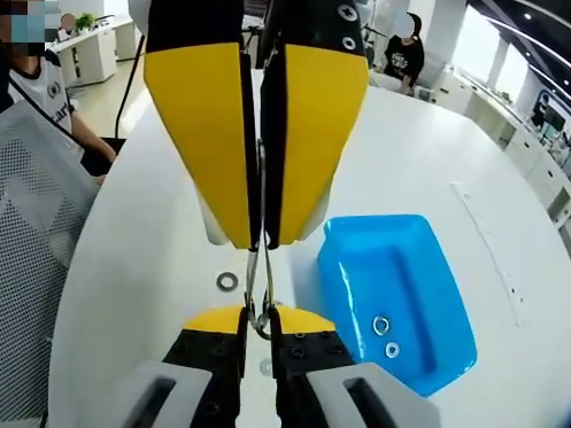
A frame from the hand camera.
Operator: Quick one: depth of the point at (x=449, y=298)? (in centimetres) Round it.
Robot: 18 centimetres
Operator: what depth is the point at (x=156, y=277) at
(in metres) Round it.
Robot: 0.19 metres
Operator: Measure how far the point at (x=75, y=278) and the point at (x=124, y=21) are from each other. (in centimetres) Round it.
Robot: 423 centimetres
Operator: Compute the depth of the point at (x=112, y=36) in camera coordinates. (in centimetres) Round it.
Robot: 192 centimetres
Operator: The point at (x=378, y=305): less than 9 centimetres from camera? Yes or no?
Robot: no
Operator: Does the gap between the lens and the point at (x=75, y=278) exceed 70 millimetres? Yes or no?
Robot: yes
